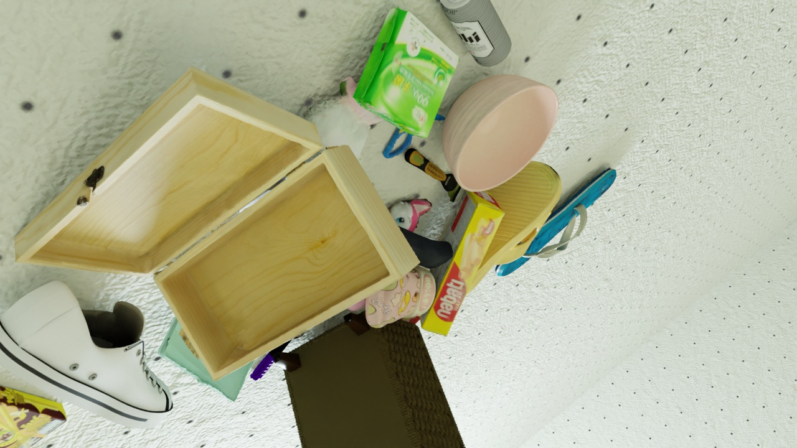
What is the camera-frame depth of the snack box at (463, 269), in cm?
81.2
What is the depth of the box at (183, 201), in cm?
50.0
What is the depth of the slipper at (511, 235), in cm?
86.9
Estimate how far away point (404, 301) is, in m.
0.75
